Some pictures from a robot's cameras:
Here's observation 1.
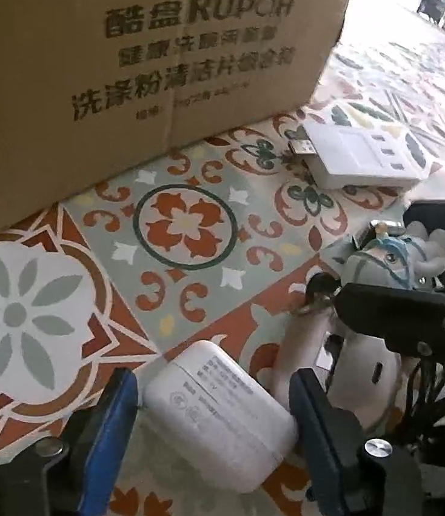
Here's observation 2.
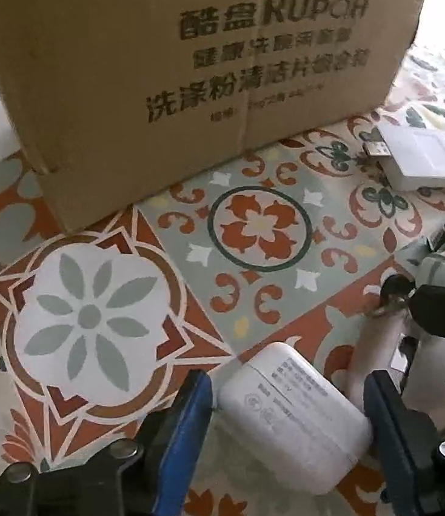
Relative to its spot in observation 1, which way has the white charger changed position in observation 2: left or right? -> right
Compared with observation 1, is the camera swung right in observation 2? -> no
